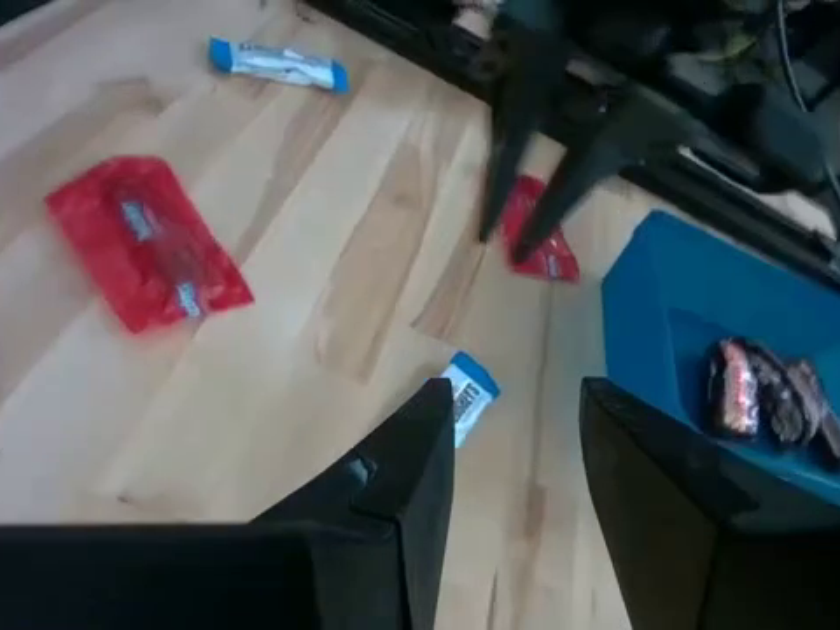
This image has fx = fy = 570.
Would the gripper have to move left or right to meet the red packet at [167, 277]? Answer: Left.
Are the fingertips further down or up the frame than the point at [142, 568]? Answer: Up.
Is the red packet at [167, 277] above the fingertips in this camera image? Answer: Yep.
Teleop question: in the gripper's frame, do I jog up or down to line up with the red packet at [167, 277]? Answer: Down.
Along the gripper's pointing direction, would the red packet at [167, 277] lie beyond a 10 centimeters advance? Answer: Yep.
